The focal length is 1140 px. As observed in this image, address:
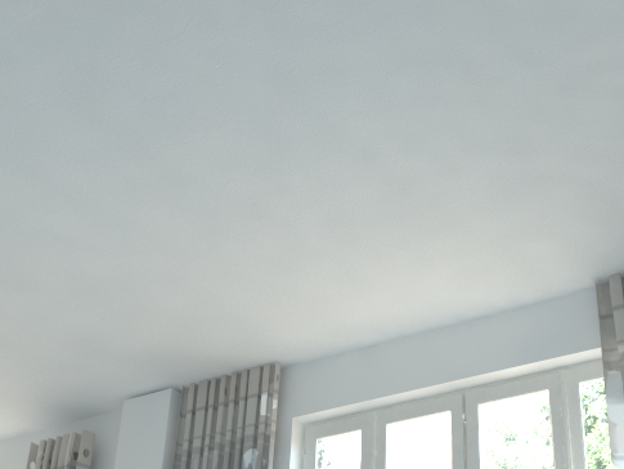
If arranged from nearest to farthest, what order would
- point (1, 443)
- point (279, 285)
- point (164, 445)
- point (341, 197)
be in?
point (341, 197)
point (279, 285)
point (164, 445)
point (1, 443)

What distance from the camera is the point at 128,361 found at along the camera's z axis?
6.44 meters

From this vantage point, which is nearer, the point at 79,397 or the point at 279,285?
the point at 279,285

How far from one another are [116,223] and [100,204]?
164 mm

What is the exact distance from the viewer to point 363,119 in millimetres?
4430

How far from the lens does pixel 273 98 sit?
14.3 feet

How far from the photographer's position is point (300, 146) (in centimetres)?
460

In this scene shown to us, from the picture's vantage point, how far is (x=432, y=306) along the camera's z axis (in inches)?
225

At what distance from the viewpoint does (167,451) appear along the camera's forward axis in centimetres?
652

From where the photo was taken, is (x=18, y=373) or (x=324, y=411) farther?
(x=18, y=373)

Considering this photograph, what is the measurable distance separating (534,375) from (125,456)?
8.15ft

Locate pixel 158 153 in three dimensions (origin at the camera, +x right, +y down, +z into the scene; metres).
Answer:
(-0.63, -0.33, 4.70)

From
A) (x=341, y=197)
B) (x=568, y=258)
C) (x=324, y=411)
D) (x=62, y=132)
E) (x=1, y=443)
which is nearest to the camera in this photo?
(x=62, y=132)

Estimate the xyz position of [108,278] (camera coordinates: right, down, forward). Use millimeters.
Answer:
(-1002, 218, 5630)

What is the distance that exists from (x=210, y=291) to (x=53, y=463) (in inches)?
76.3

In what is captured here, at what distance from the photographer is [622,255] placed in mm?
5212

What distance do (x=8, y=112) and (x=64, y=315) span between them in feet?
5.70

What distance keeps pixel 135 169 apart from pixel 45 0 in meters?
1.03

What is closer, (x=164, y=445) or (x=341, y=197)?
(x=341, y=197)

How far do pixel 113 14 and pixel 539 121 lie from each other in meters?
1.66

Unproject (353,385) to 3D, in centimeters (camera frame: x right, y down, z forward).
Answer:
(22, 80, 607)

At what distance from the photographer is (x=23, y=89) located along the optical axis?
14.3 ft

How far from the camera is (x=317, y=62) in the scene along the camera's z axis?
4152 mm
